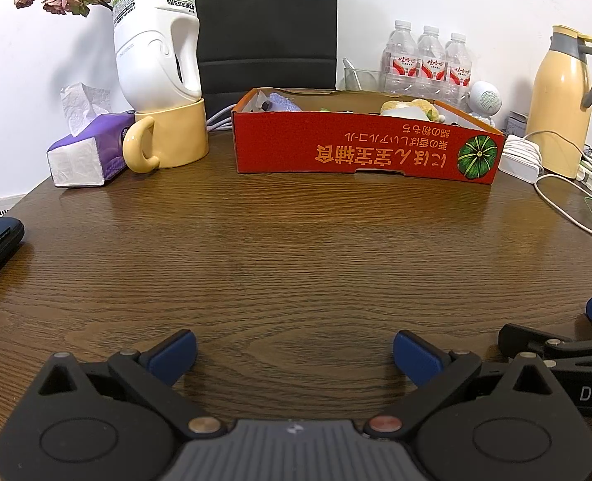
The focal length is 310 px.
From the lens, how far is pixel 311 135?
313mm

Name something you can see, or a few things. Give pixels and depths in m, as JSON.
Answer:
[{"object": "purple tissue pack", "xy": [89, 149], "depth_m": 0.302}, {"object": "dark wood-grain tabletop", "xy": [298, 250], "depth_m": 0.224}, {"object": "white plastic jug", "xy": [155, 49], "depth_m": 0.280}, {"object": "yellow ceramic mug", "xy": [169, 136], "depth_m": 0.344}]

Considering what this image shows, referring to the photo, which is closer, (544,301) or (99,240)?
(544,301)

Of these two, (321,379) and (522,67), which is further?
(522,67)

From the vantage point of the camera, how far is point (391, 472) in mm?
41

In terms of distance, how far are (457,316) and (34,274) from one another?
12.96 inches

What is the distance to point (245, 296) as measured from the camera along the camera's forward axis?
18.4cm

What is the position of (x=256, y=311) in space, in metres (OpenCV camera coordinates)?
(-0.023, 0.041, 0.175)

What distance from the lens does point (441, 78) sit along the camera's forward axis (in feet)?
1.714

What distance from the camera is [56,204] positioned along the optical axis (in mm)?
303

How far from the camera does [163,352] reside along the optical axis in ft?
0.345

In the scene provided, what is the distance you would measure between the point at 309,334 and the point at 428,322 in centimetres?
7.1

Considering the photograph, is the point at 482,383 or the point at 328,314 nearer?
the point at 482,383

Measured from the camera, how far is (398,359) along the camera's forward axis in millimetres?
133

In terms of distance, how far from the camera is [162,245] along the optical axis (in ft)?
0.749

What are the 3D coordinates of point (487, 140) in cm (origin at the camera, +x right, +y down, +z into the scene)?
(23.0, -12.4, 30.9)

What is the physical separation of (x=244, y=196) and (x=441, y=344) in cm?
21.7

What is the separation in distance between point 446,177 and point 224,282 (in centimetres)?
29.3
